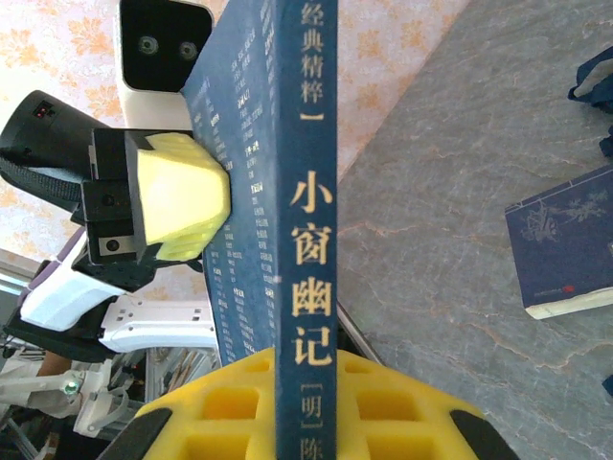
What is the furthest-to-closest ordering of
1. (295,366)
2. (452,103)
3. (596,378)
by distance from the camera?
(452,103) > (596,378) > (295,366)

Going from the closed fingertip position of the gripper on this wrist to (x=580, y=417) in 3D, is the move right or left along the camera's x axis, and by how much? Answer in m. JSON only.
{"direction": "right", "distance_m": 0.214}

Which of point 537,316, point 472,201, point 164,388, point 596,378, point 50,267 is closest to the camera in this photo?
point 596,378

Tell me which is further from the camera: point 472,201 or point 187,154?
point 472,201

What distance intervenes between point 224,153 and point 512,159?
433 millimetres

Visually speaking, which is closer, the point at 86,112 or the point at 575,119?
the point at 575,119

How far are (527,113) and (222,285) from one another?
47.0 cm

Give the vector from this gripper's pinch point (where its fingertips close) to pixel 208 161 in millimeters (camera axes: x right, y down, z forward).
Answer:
(-37, -58, 39)

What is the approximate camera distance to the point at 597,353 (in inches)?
11.97

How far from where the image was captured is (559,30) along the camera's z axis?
1.594 ft

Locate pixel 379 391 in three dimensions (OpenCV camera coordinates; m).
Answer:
(0.013, 0.031, 0.071)

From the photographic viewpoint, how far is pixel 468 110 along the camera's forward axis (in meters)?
0.548

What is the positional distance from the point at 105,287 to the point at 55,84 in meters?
0.399

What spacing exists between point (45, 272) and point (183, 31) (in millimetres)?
341

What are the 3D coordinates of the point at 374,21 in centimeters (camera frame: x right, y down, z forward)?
(11.9, -37.8, 68.4)

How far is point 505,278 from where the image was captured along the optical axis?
15.41 inches

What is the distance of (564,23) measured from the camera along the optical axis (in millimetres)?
485

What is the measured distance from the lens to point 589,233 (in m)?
0.339

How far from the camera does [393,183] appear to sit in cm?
60.6

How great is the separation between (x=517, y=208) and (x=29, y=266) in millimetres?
623

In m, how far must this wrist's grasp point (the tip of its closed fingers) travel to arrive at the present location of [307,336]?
0.042

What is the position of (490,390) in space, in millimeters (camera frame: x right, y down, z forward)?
(172, 156, 353)

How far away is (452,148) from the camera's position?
0.538 metres

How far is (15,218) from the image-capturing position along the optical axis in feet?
2.032

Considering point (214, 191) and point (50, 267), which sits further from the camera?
point (50, 267)

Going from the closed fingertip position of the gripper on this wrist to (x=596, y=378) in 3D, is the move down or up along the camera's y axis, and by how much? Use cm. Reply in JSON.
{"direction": "down", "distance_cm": 8.6}

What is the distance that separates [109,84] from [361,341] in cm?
54.5
